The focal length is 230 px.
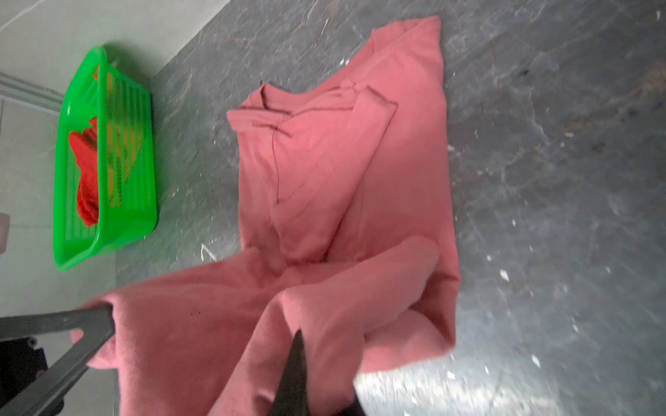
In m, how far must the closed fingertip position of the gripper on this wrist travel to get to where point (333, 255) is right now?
0.152

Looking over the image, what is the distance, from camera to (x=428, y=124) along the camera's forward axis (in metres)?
0.211

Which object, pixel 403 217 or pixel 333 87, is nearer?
pixel 403 217

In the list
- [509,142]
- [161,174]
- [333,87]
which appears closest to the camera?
[509,142]

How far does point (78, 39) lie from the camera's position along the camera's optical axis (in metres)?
0.445

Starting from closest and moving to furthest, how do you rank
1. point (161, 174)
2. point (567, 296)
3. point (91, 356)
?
point (91, 356)
point (567, 296)
point (161, 174)

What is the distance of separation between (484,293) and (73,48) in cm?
76.5

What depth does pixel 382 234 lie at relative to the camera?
220mm

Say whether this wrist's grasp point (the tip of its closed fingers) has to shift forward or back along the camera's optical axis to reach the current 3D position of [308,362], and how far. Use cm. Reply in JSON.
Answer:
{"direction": "back", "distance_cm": 2.0}

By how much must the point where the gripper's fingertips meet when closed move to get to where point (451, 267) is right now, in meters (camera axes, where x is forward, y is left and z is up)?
(0.097, -0.111, 0.005)

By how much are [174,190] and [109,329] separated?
334mm

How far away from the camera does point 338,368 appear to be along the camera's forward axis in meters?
0.071

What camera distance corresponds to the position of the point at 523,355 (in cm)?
16.9

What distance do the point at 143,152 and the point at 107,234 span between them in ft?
0.541

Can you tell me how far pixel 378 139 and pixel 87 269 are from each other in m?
0.732

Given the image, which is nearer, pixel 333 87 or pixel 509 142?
pixel 509 142

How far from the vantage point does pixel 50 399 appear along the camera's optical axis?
12.6 centimetres

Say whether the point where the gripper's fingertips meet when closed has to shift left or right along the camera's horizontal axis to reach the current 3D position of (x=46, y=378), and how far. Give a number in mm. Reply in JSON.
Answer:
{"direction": "left", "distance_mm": 149}

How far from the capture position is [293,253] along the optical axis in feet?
0.846

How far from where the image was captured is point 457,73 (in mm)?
206

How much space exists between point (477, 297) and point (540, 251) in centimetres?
5.3

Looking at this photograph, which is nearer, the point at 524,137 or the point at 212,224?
the point at 524,137

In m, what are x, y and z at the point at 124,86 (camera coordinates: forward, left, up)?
(0.451, 0.373, 0.222)

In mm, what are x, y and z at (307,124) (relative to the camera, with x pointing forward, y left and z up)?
(274, 13, 92)

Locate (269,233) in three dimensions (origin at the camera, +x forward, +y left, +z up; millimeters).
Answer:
(289, 61, -29)

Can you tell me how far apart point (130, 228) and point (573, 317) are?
0.561 meters

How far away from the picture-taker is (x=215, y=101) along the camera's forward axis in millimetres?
388
